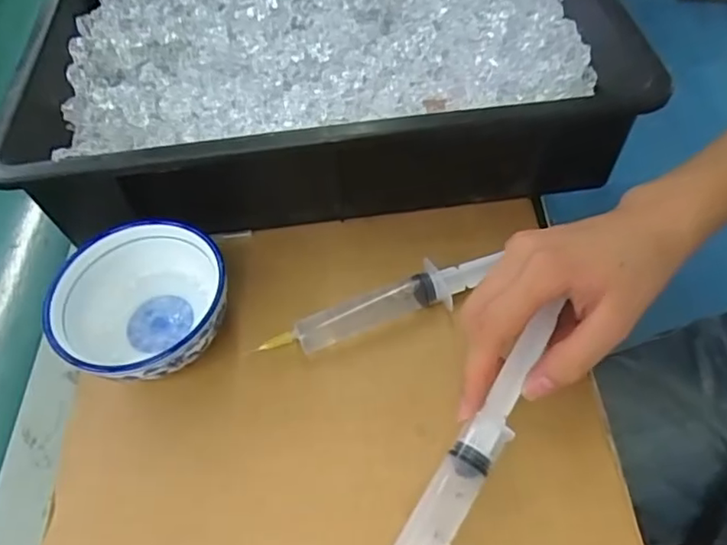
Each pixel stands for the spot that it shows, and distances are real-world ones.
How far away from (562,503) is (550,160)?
20.6 centimetres

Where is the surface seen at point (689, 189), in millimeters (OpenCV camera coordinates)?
(176, -45, 325)

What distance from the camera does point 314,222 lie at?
1.414 feet

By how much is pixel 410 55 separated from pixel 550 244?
0.269m

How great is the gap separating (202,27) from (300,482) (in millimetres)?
369

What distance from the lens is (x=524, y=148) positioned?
378 mm

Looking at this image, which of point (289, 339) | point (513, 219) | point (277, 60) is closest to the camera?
point (289, 339)

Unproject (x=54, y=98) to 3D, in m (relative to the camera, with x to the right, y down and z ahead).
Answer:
(-0.226, -0.128, 0.444)

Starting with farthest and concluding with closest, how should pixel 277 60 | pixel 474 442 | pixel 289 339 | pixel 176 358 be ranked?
pixel 277 60 → pixel 289 339 → pixel 176 358 → pixel 474 442

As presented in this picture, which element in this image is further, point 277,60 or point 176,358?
point 277,60

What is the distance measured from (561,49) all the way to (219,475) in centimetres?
36.4

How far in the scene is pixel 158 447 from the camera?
13.41 inches

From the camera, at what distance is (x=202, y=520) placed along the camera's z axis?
0.322 m

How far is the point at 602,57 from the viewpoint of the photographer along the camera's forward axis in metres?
0.419

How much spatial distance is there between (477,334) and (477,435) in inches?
1.86

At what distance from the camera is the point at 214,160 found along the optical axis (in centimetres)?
35.7

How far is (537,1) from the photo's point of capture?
0.470 meters

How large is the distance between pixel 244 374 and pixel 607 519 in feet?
0.692

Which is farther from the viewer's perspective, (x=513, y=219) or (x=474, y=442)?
(x=513, y=219)

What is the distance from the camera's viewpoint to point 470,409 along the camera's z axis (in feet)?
0.956

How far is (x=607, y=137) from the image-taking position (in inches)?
14.87

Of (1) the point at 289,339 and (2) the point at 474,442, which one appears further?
(1) the point at 289,339

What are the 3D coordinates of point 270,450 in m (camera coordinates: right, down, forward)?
(-0.052, 0.098, 0.343)
